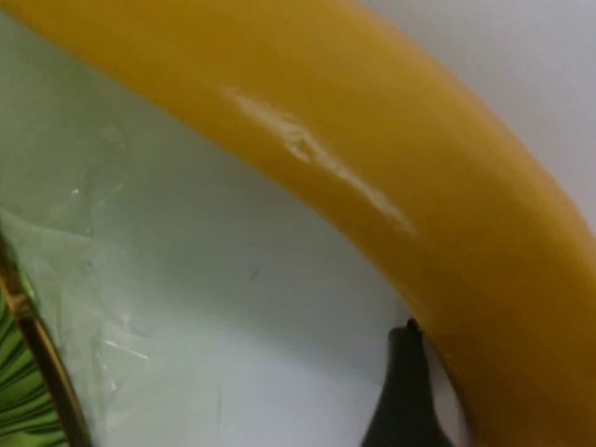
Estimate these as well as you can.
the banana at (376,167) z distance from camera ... 9.5 centimetres
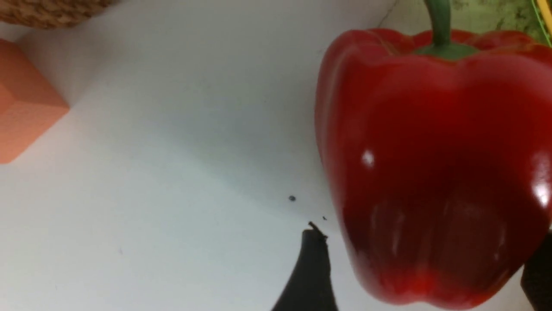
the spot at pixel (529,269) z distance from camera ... 11.4 centimetres
